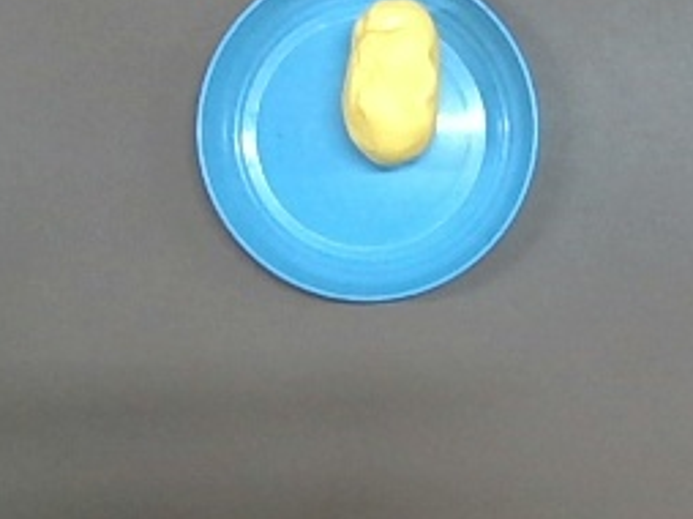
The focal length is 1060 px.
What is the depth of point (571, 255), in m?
0.630
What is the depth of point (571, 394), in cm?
63.0
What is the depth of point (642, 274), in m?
0.628
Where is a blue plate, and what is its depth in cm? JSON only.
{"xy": [347, 230], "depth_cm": 62.5}
